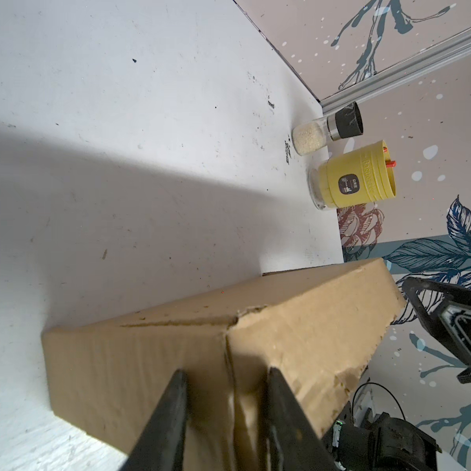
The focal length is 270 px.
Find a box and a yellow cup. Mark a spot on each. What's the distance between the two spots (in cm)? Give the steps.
Box: at (306, 321), depth ≈ 12.5 cm
Yellow cup: at (356, 175), depth ≈ 54.1 cm
Difference across the image ≈ 27.1 cm
Depth difference = 54.1 - 12.5 = 41.6 cm
Distance = √(difference across the image² + depth difference²) = √(27.1² + 41.6²) = 49.6 cm
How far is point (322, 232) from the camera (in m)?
0.64
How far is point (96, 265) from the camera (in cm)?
21.2
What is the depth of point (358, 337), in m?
0.17
